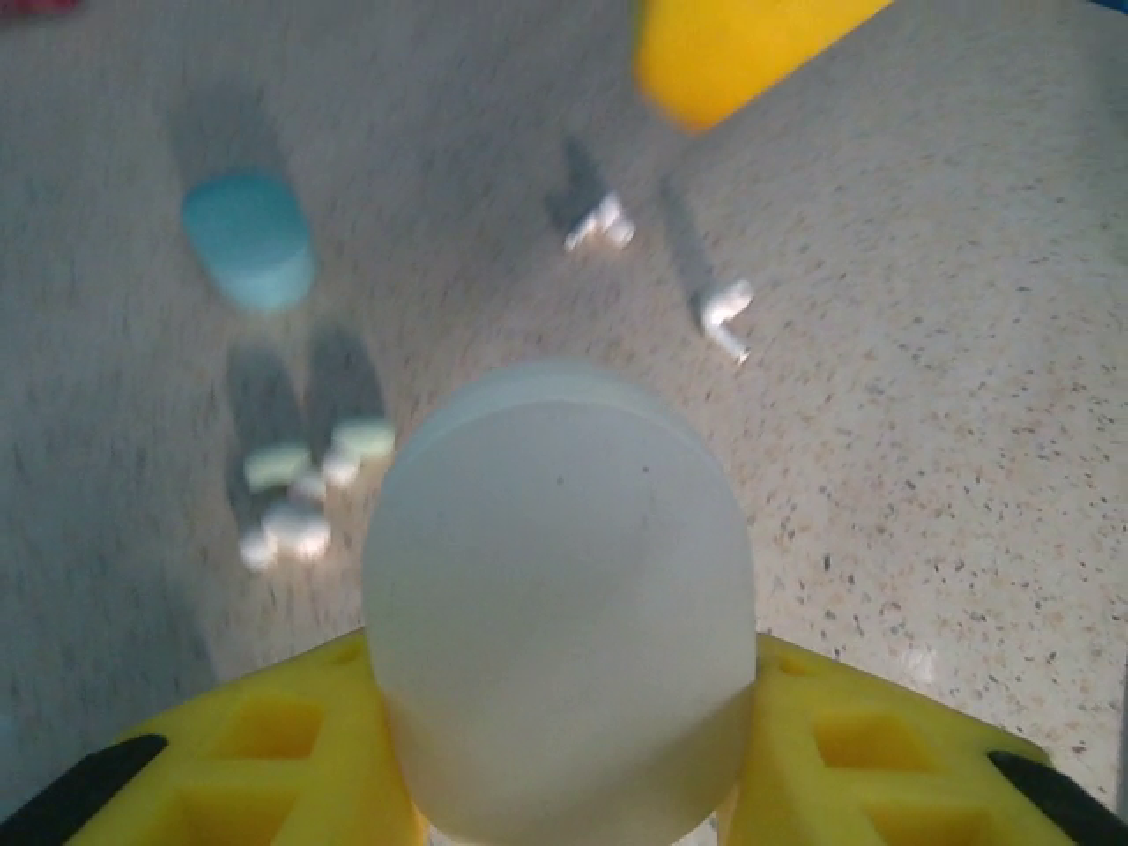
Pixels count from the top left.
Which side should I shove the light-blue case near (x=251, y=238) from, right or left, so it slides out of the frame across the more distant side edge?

Left.

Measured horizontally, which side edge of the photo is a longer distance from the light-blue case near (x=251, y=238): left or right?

Right.

